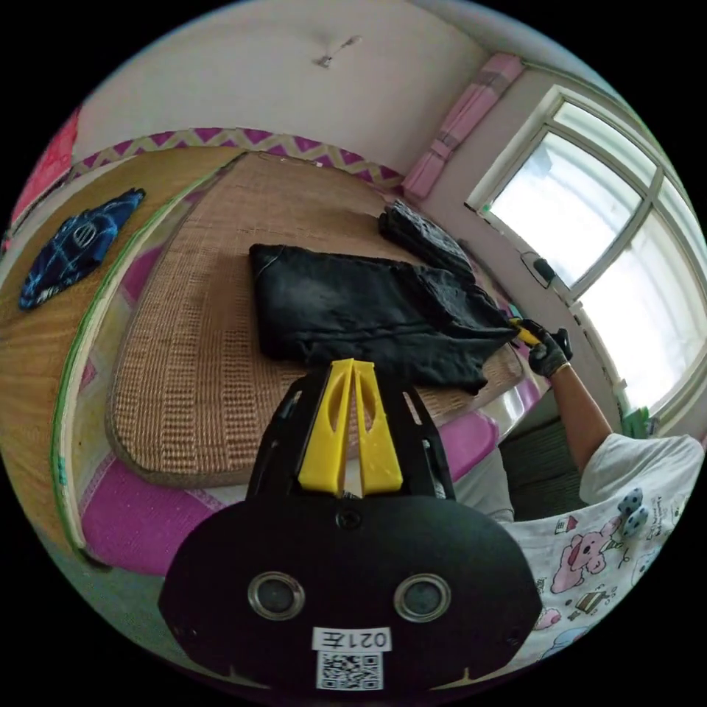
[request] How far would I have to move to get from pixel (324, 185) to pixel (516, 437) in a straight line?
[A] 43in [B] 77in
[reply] B
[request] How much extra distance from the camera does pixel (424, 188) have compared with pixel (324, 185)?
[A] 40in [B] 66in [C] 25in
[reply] C
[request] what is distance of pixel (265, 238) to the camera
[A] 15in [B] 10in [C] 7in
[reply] A
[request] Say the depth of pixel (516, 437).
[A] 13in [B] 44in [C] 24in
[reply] B
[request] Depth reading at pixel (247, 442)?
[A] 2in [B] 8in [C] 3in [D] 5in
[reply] B
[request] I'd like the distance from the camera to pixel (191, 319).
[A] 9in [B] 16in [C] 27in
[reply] A
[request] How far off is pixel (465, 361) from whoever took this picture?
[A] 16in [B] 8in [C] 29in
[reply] A
